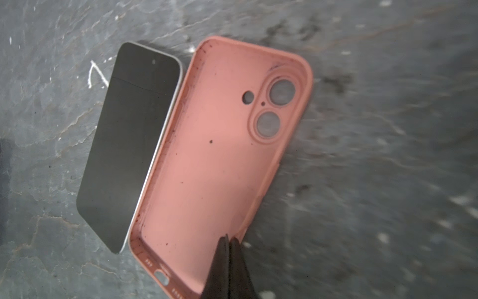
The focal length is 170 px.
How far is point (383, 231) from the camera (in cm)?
7.7
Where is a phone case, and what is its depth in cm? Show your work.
Pixel: (216, 165)
Endpoints: (159, 147), (267, 189)
Span in the image = √((267 - 159)² + (189 - 147)²) = 116 px
Physical span ≈ 7.9 cm
Depth = focal length × physical span / span in the image = 170 × 7.9 / 116 = 11.6 cm
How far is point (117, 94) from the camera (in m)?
0.14
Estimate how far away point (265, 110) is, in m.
0.10
